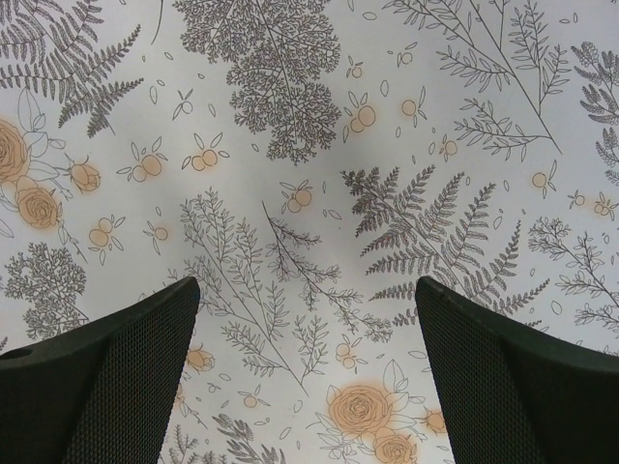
Q1. In terms of distance to the camera, which is greater: the spot at (53, 351) or the spot at (163, 43)?
A1. spot at (163, 43)

Q2. Find the difference in distance from the camera, the table cloth @ (309, 145) versus the spot at (151, 427). (in mm) Just the number.
A2. 118

Q3. how far is the table cloth @ (309, 145) from the spot at (363, 198) in real life
(in mm) Just the number.
A3. 45

Q4. Please give distance of the spot at (53, 351) from the spot at (163, 43). (in mm) Just the number.
A4. 194

